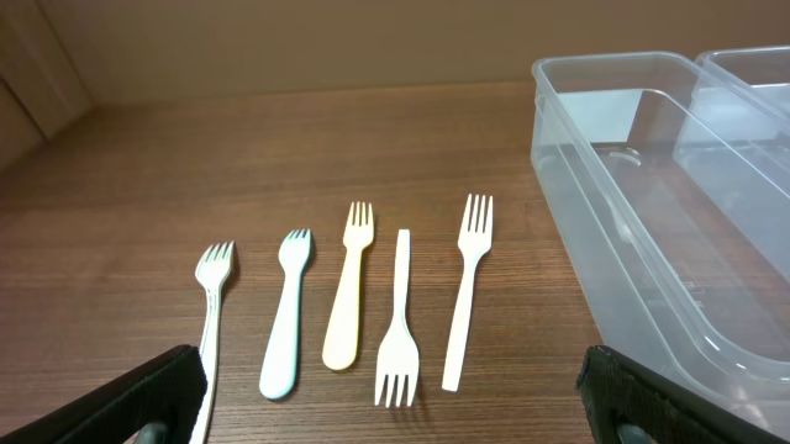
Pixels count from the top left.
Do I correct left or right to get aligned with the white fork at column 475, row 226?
right
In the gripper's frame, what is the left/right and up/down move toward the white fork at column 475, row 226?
right: 7.1 cm, down: 8.5 cm
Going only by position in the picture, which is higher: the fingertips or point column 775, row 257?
point column 775, row 257
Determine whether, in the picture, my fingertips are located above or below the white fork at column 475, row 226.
below
